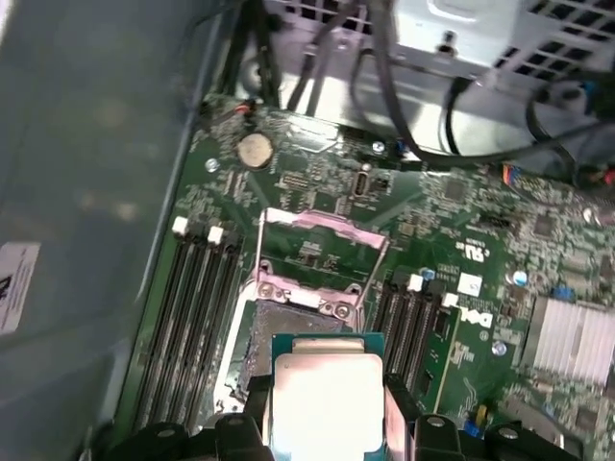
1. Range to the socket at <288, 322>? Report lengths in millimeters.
Roughly 224 mm
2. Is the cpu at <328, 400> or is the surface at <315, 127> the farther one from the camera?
The surface at <315, 127>
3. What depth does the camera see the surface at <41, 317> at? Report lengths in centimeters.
Roughly 14 cm
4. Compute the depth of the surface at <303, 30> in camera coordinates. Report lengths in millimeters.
Roughly 252 mm
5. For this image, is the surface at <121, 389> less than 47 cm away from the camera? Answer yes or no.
Yes
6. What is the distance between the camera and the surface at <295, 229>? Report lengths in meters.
Roughly 0.23 m
